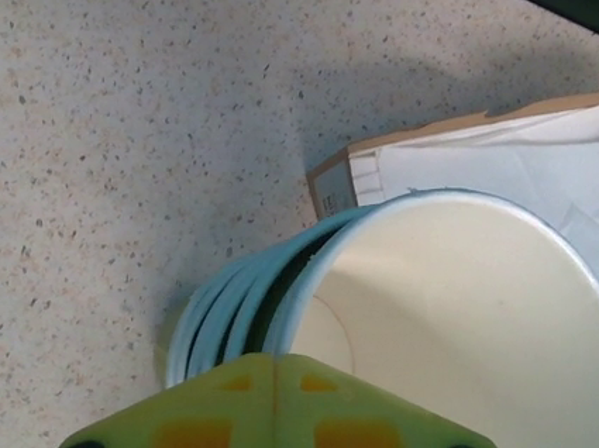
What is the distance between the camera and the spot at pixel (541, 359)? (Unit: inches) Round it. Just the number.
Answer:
6
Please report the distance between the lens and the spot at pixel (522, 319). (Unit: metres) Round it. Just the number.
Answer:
0.15
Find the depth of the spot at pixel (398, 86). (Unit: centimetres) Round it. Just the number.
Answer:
35
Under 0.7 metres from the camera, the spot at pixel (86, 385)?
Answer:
Yes.
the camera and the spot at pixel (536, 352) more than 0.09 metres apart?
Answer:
Yes.
